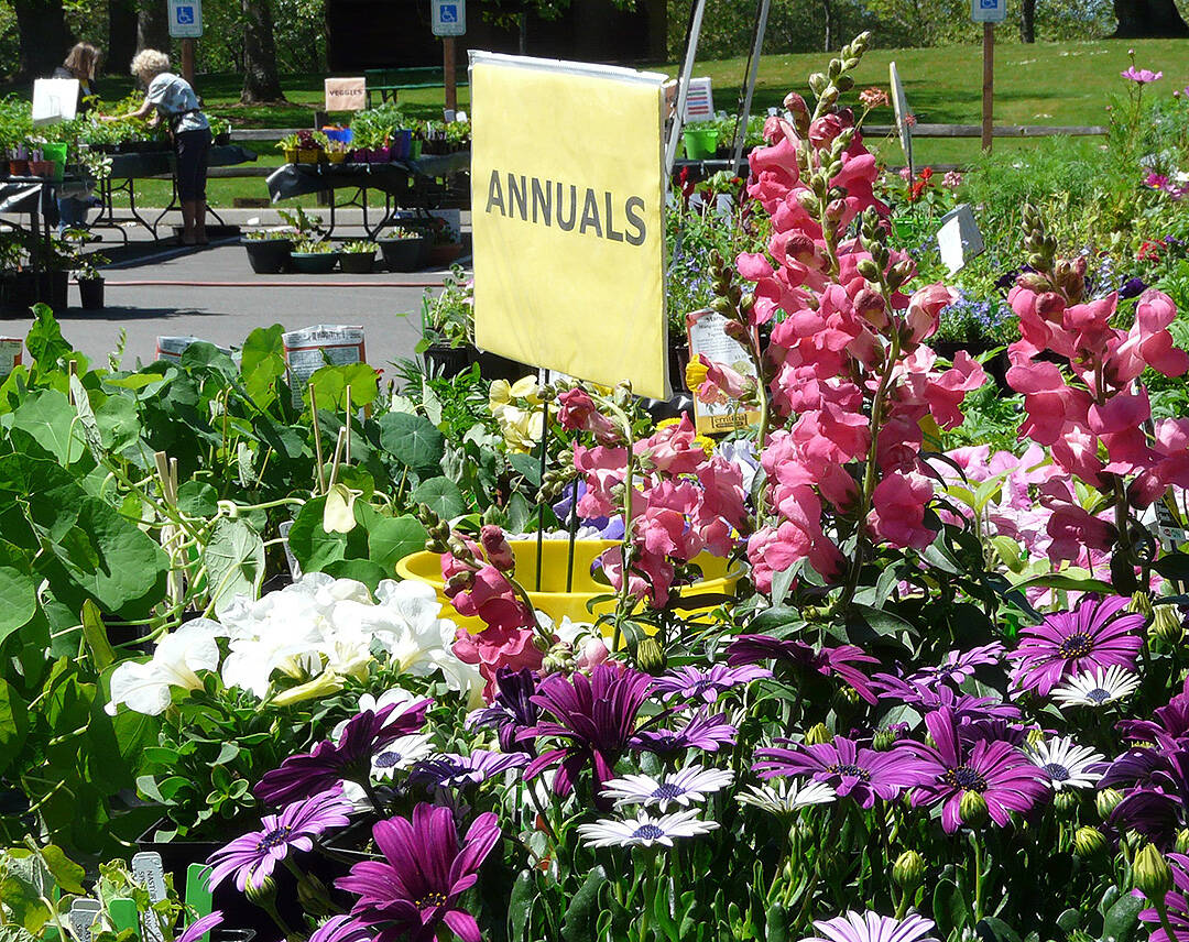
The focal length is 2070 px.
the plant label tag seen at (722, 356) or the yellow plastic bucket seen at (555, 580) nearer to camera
the yellow plastic bucket
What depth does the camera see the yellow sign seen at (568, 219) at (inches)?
72.9 inches
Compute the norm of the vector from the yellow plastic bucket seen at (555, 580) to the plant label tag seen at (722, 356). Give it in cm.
49.2 centimeters
